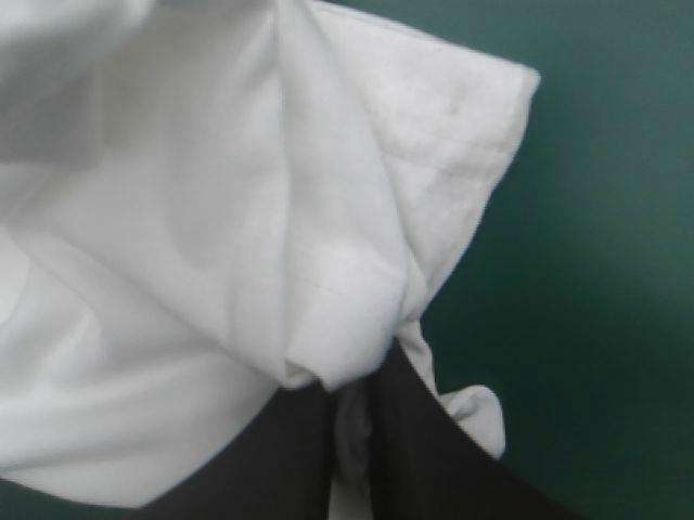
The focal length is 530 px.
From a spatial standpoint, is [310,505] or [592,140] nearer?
[310,505]

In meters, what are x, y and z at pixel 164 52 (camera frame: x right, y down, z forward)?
(-0.035, -0.035, 0.104)

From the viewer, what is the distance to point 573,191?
0.320 feet

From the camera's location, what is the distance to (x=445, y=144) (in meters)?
0.093

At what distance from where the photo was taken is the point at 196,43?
10.2 centimetres

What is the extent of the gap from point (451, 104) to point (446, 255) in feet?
0.087

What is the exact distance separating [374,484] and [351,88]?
0.238ft

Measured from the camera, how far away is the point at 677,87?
0.089 m

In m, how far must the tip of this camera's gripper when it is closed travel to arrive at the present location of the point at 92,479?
0.064

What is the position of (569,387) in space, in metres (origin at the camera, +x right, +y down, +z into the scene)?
(0.044, 0.030, 0.107)

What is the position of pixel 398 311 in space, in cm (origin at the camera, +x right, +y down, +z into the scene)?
(0.9, 1.4, 9.5)

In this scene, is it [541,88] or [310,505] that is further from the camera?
[541,88]

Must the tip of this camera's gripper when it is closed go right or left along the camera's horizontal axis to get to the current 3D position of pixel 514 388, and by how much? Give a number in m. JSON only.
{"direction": "right", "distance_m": 0.033}

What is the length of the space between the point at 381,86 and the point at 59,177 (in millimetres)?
72

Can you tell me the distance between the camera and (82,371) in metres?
0.121

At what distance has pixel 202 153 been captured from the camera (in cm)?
10.7

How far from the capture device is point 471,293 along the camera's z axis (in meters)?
0.108

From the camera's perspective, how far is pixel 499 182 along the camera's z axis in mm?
97

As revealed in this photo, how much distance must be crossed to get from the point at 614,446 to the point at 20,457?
0.420 feet

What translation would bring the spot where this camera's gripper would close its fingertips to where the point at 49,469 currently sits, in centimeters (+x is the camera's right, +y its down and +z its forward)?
(-7.0, 2.2, 0.2)

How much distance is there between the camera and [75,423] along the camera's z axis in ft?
0.397

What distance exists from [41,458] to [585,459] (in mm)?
118

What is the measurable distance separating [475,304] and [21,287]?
0.329ft

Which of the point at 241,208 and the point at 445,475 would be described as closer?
the point at 445,475
